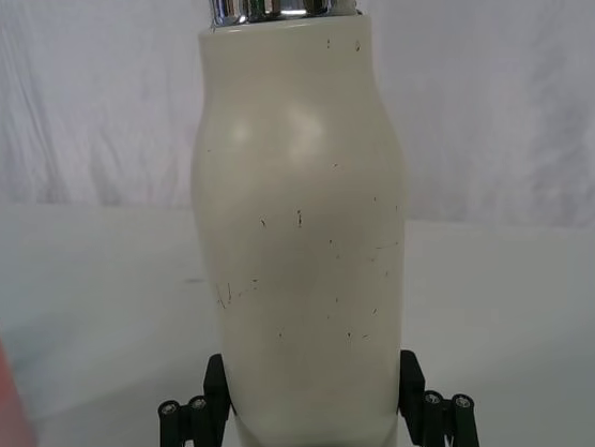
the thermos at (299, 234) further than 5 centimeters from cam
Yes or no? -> yes
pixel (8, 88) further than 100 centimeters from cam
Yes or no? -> no
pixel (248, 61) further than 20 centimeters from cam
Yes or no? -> no
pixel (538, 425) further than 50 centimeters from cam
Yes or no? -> no
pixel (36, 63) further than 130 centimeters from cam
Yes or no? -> no
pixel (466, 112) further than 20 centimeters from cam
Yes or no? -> yes
